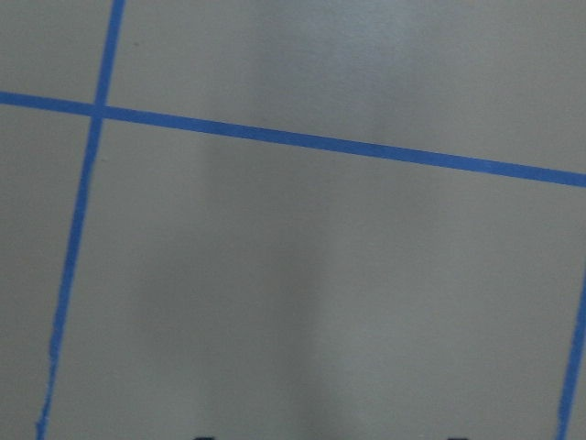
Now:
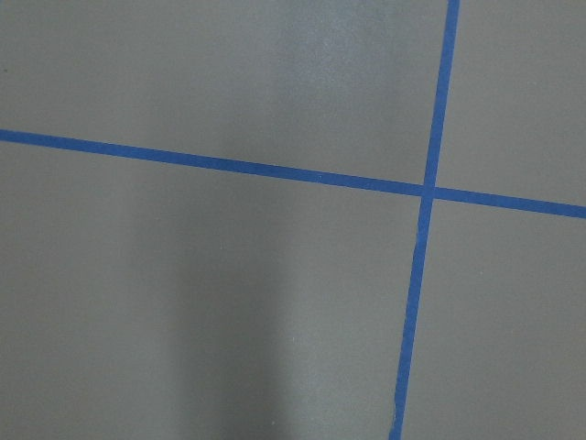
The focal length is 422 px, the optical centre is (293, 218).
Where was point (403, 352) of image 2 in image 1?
[573, 362]
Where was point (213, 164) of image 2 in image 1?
[364, 150]
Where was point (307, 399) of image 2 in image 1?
[465, 412]
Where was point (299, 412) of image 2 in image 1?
[456, 427]
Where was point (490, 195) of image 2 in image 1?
out of view
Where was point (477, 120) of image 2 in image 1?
out of view
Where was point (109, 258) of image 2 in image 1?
[246, 253]
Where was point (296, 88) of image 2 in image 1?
[459, 65]
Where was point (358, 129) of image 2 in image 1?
[529, 113]
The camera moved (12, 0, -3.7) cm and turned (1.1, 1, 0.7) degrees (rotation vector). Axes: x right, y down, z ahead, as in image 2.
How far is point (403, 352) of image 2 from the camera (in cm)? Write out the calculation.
Same point in image 1: (573, 362)
Lens distortion: small
Without the rotation = (573, 362) rotated by (-1.1, -1, -0.7) degrees = (566, 366)
Disparity in x = 566 - 403 = 163 px
Pixels from centre = 566 - 293 = 273 px
Depth = (focal length * move right - pixels from centre * move ahead) / disparity = (422 * 12 - 273 * (-3.7)) / 163 = (5064 - (-1010.1)) / 163 = 6074.1 / 163 = 37.3 cm
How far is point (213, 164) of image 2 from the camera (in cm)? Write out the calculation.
Same point in image 1: (364, 150)
Lens distortion: small
Without the rotation = (364, 150) rotated by (-1.1, -1, -0.7) degrees = (355, 158)
Disparity in x = 355 - 213 = 142 px
Pixels from centre = 355 - 293 = 62 px
Depth = (focal length * move right - pixels from centre * move ahead) / disparity = (422 * 12 - 62 * (-3.7)) / 142 = (5064 - (-229.4)) / 142 = 5293.4 / 142 = 37.3 cm
